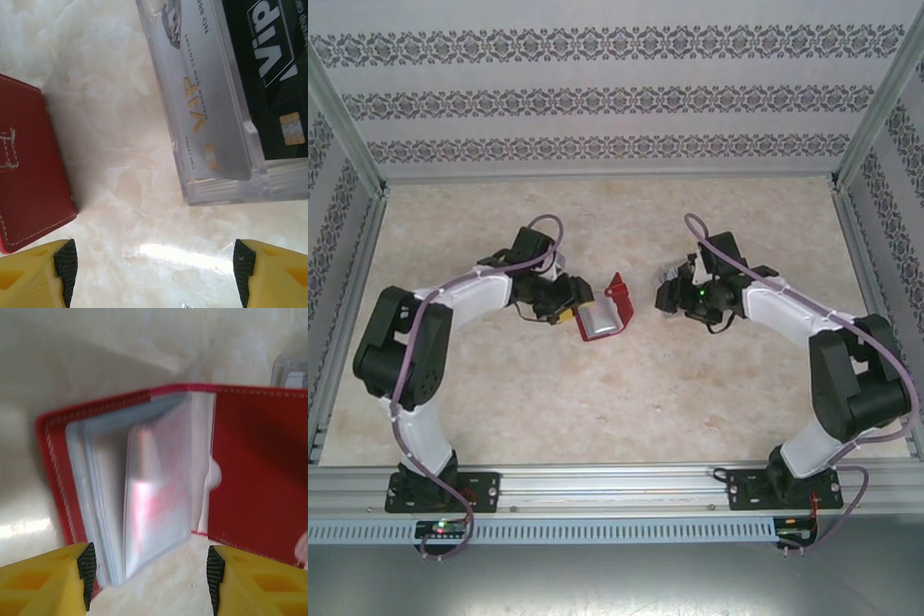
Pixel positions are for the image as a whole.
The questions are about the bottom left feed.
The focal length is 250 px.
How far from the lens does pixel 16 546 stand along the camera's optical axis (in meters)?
0.109

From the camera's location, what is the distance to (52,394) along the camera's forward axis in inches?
3.90

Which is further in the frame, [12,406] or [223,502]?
[223,502]

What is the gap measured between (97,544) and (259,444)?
9.5cm

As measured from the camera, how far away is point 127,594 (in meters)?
0.172

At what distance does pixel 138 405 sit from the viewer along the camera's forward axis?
0.119 meters

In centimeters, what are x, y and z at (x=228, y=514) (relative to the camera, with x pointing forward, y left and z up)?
(15.4, -4.6, -3.2)

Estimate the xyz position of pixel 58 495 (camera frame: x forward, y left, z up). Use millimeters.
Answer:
(106, 41, -14)

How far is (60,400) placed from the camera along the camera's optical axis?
0.101 meters

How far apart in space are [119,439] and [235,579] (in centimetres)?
6.6

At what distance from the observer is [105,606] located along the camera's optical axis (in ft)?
0.528

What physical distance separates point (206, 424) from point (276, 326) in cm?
10.6

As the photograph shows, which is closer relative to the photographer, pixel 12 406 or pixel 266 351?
pixel 12 406

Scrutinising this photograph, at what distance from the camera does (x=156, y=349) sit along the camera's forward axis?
123mm

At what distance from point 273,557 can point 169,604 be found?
0.110 meters

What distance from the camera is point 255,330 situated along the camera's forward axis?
0.168 metres

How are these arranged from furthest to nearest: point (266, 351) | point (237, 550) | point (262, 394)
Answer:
point (266, 351) > point (262, 394) > point (237, 550)
